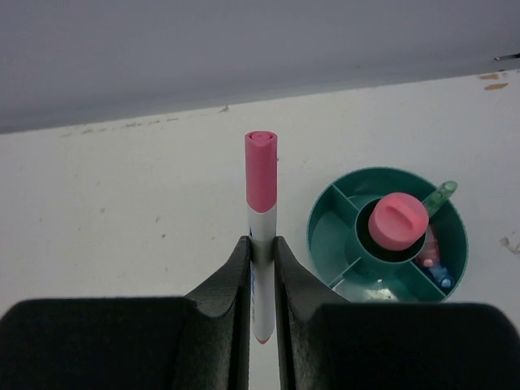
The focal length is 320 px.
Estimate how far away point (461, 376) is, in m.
0.029
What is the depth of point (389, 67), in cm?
49.2
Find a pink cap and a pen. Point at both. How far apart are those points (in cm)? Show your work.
Pink cap: pixel (398, 221), depth ≈ 24.6 cm
Pen: pixel (261, 142), depth ≈ 11.9 cm
Offset across the image ≈ 11.1 cm
Depth offset = 24.6 − 11.9 = 12.7 cm
Total distance = √(offset across the image² + depth offset²) = √(11.1² + 12.7²) = 16.9 cm
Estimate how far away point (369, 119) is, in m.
0.465
